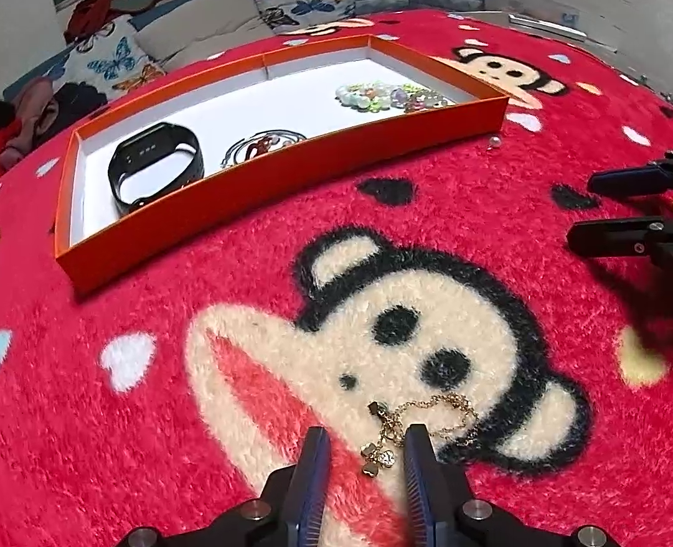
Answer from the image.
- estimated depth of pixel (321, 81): 33 centimeters
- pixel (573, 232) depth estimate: 17 centimeters
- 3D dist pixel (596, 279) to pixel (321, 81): 28 centimeters
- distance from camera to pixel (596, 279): 16 centimeters
